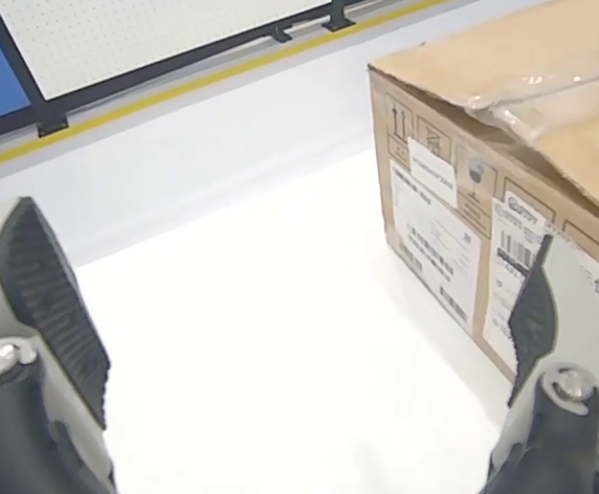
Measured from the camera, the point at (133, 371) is 38.6cm away.
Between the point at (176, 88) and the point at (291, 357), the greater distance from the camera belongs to the point at (176, 88).
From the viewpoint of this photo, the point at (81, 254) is 155.7cm away.
